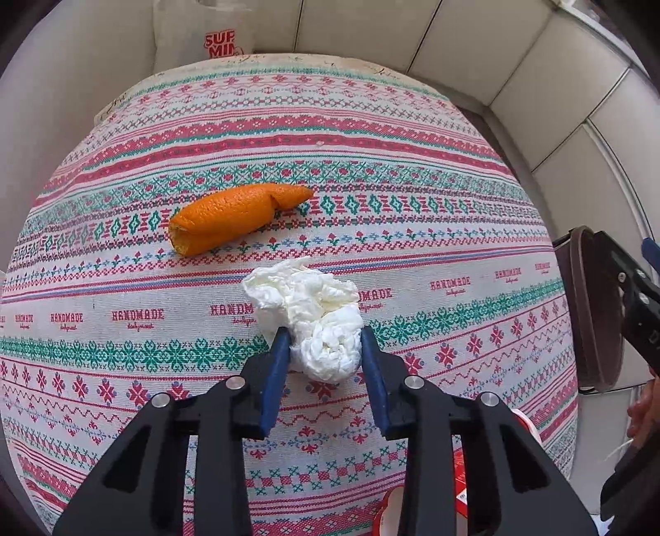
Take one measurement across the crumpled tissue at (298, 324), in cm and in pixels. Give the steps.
True span ≈ 5.2 cm
Edges: (265, 339), (358, 300)
Span in pixels = √((358 - 265)² + (339 - 300)²) = 101 px
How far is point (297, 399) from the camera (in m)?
0.13
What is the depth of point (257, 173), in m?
0.17
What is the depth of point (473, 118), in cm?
78.2
